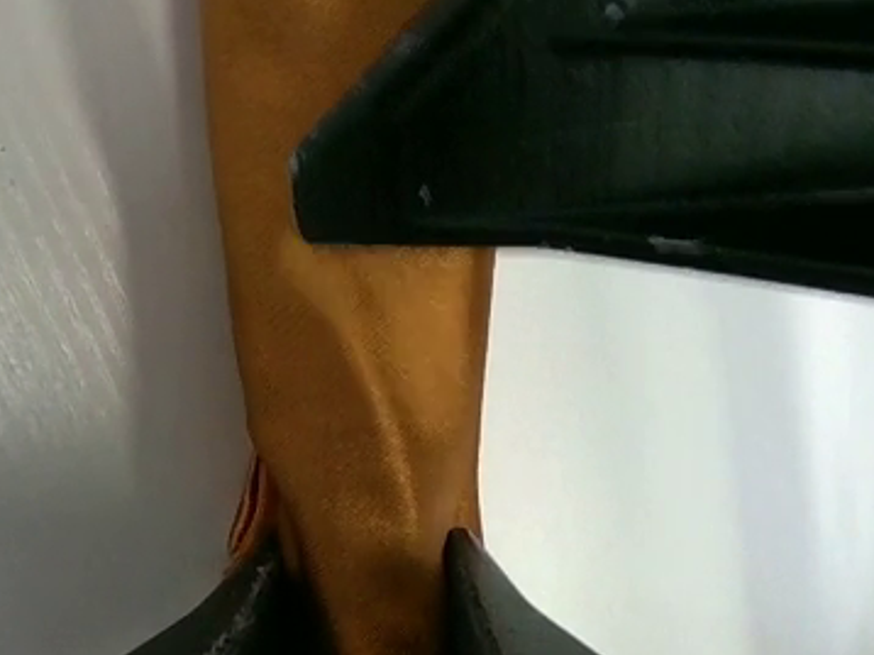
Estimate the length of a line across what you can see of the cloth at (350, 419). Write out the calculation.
Real size ≈ 3.3 cm
Endpoints: (250, 420), (478, 419)
Size in the image = √((478 − 250)² + (420 − 419)²) = 228 px
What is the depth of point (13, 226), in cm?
11.5
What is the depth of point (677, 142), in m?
0.099
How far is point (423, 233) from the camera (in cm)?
10.7
